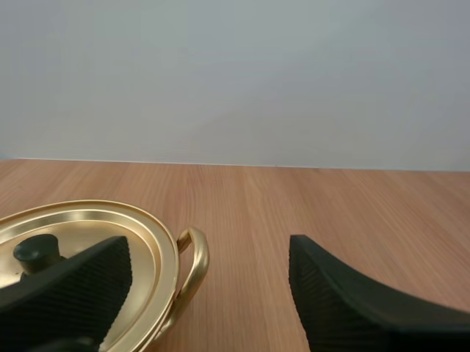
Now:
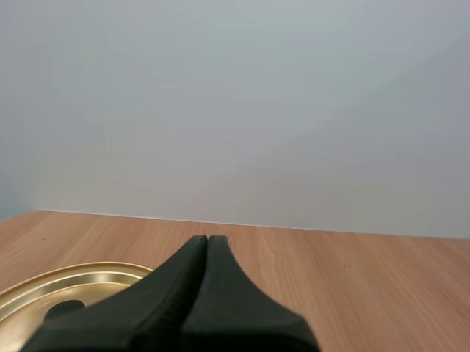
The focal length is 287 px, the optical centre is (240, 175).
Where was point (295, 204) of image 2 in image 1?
[281, 142]
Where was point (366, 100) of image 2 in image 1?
[357, 24]
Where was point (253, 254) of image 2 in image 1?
[239, 192]
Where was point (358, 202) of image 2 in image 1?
[345, 138]
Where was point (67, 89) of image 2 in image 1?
[18, 16]
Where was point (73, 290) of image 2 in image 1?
[47, 229]
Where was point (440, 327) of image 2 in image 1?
[419, 250]
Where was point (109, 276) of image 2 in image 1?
[87, 213]
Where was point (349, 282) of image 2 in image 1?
[335, 214]
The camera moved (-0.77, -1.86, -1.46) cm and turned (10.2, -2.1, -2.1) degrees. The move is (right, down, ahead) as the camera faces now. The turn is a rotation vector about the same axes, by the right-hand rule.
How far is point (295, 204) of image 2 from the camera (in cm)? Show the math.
In image 1: (281, 142)
Lens distortion: small
With the camera's turn undone = (281, 142) rotated by (-10.2, 2.1, 2.1) degrees = (292, 195)
Disparity in y = 195 - 204 = -9 px, too small to triangulate
Depth ≈ 50.4 cm
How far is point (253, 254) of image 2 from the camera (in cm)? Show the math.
In image 1: (239, 192)
Lens distortion: small
With the camera's turn undone = (239, 192) rotated by (-10.2, 2.1, 2.1) degrees = (248, 245)
Disparity in y = 245 - 254 = -9 px, too small to triangulate
Depth ≈ 43.3 cm
